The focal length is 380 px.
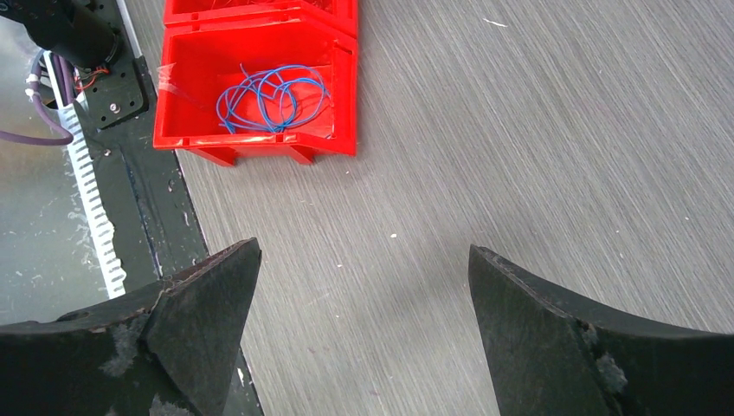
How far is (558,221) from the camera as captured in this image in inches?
13.69

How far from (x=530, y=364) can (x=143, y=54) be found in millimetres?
529

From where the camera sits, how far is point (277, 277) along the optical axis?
387mm

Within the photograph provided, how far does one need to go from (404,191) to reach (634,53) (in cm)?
25.6

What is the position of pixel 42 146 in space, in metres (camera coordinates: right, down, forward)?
(-0.402, -0.077, 0.455)

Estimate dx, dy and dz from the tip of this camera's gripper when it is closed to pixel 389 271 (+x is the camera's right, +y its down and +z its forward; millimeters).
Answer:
(23, 44, 219)

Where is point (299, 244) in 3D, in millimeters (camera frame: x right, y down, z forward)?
(-72, 37, 388)

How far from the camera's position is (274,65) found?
40.5 centimetres

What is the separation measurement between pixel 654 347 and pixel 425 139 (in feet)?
1.111

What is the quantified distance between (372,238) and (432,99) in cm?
15.5

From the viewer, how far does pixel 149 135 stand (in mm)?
436

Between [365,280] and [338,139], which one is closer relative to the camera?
[338,139]

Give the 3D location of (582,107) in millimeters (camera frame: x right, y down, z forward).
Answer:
(205, -98, 357)

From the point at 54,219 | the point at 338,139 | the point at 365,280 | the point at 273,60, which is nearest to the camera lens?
the point at 338,139

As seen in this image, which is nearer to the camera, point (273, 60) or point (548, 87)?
point (548, 87)

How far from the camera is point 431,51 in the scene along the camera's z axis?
1.279 feet

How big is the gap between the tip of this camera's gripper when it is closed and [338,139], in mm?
215

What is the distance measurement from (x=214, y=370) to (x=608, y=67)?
0.415 metres

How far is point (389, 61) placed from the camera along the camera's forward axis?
0.396 metres

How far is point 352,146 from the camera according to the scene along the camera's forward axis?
1.176 ft

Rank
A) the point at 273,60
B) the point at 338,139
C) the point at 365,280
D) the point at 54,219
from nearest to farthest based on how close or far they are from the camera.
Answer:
the point at 338,139
the point at 365,280
the point at 273,60
the point at 54,219

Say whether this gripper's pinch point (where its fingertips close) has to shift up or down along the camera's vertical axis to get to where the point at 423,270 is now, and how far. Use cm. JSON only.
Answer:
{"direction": "down", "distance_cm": 4.3}

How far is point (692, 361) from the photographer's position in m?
0.049

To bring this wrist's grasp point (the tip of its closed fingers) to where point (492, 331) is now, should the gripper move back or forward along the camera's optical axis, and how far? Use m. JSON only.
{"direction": "back", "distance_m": 0.029}

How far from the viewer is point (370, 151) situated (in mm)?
388

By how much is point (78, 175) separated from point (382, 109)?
36.9 centimetres

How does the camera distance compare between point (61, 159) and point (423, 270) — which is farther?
point (61, 159)
